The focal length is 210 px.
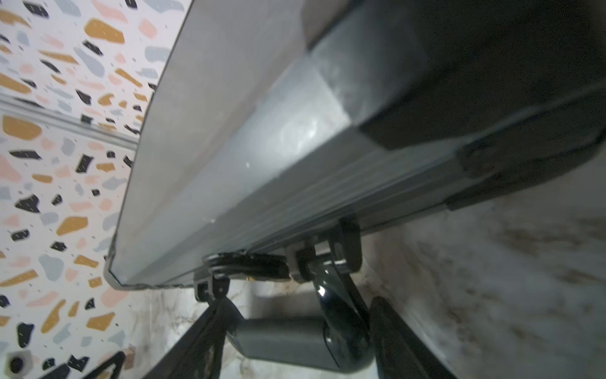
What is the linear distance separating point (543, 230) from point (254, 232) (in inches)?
4.34

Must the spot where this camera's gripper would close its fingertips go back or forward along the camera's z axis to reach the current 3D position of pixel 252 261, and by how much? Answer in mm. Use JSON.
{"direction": "forward", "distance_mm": 28}

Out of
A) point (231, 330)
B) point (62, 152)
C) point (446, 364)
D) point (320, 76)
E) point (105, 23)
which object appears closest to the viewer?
point (320, 76)

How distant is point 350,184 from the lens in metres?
0.059

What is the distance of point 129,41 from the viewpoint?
1.277ft

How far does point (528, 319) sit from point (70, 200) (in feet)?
2.832

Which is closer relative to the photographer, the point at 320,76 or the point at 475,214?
the point at 320,76

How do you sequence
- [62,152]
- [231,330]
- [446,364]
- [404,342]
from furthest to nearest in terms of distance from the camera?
[62,152], [231,330], [446,364], [404,342]

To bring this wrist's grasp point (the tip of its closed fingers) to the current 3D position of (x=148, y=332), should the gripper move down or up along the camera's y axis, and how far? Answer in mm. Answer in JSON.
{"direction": "down", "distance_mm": 202}

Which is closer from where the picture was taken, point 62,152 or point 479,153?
point 479,153

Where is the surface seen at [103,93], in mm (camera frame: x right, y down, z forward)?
(-463, -210, 503)

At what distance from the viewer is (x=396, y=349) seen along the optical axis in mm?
71

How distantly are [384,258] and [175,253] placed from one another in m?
0.111

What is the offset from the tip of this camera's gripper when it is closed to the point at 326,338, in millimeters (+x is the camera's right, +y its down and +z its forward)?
(13, 17, 8)

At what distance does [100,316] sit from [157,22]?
2.265 feet

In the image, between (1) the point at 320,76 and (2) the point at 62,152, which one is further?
(2) the point at 62,152

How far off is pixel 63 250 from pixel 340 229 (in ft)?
2.602

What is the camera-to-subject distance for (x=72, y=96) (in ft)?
1.689

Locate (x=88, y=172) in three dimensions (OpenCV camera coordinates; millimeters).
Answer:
(-605, -41, 611)

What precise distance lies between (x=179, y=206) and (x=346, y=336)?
8.9 cm

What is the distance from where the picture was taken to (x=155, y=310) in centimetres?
39.7

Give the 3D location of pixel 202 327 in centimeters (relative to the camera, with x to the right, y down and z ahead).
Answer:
(-3.4, 4.5, 7.4)

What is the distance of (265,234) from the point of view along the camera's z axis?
9.3 centimetres

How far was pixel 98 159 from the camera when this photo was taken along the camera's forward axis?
24.81 inches

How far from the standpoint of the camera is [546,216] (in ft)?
0.259

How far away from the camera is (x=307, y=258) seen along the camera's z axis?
10.3 centimetres

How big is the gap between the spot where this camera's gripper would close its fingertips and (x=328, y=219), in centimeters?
4.2
